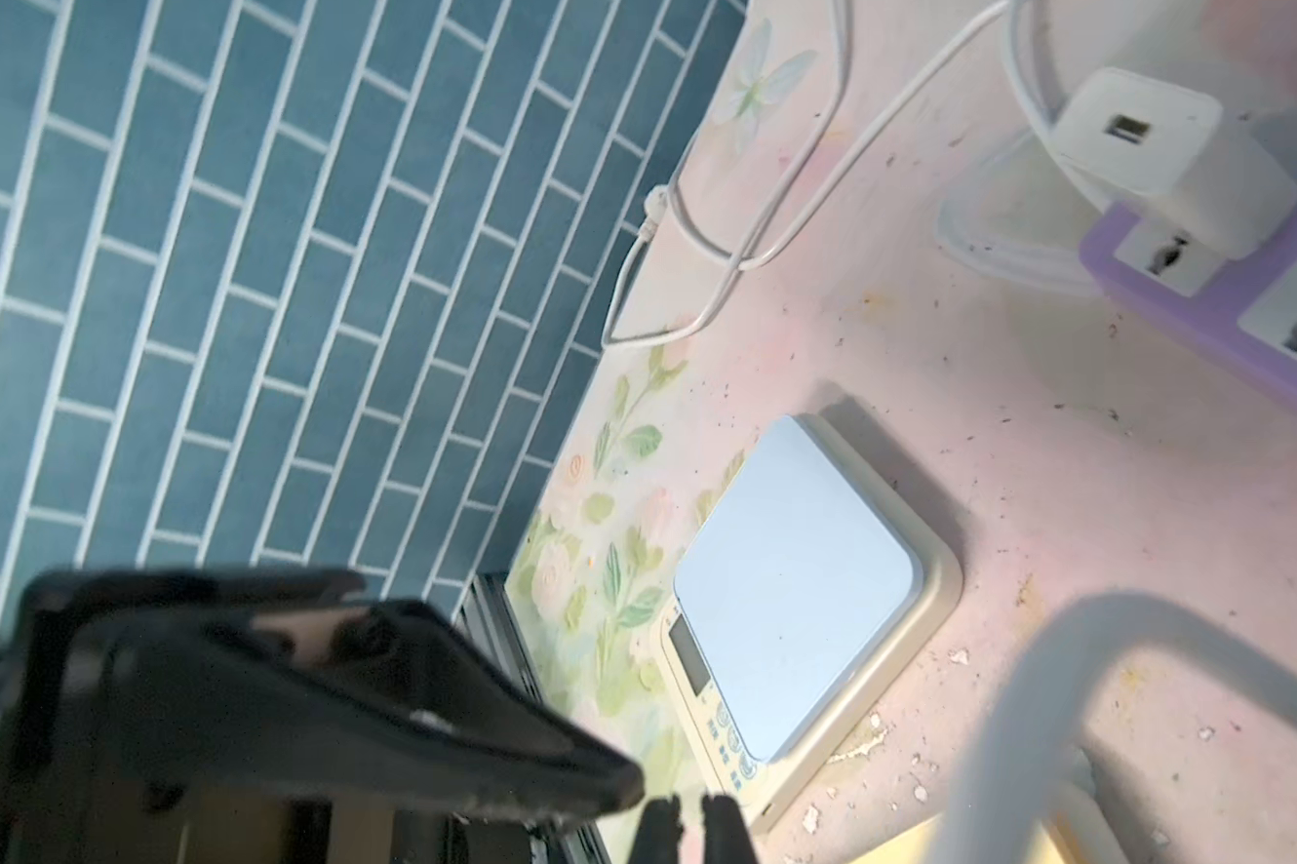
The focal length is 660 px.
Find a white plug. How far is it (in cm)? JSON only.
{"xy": [1145, 133], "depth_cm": 18.9}
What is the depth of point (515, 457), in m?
0.70
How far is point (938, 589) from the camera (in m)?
0.28
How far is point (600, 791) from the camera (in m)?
0.12
